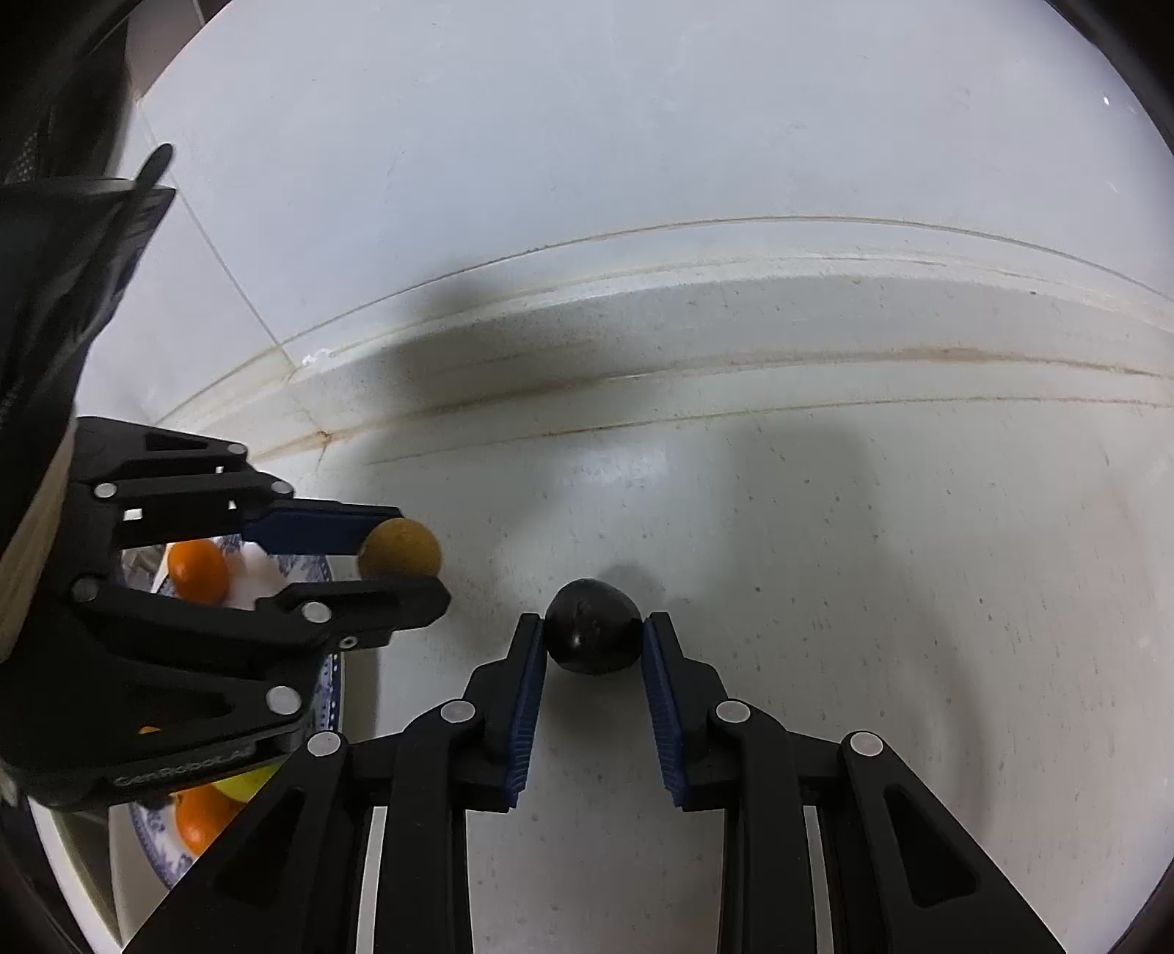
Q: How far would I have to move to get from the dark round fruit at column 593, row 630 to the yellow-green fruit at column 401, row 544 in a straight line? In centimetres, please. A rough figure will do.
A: 7 cm
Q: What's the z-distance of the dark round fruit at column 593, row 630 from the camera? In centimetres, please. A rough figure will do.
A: I'd say 11 cm.
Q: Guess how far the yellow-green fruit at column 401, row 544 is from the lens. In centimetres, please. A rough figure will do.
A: Estimated at 13 cm.
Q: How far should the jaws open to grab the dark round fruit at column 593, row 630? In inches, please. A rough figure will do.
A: About 1 in, judging by the image.
